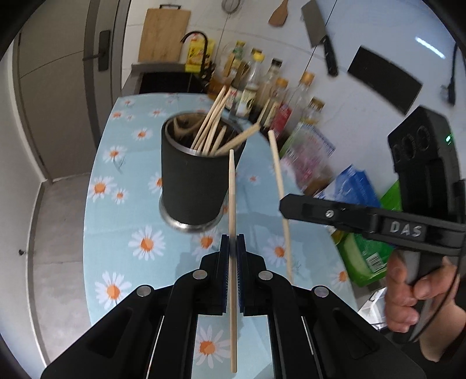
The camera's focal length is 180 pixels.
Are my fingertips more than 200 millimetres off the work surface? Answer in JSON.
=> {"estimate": false}
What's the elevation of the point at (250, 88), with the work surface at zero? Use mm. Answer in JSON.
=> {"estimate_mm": 133}
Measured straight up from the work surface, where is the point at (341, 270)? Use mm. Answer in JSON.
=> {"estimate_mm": 16}
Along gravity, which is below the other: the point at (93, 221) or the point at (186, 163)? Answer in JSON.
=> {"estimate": "point at (93, 221)"}
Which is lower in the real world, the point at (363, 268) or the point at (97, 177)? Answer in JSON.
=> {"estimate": "point at (97, 177)"}
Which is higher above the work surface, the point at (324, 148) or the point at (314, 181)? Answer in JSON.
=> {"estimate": "point at (324, 148)"}
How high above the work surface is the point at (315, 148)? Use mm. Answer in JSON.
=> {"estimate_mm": 124}
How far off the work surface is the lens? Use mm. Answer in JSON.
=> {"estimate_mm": 277}
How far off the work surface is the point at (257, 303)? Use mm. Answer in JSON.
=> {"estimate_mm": 202}
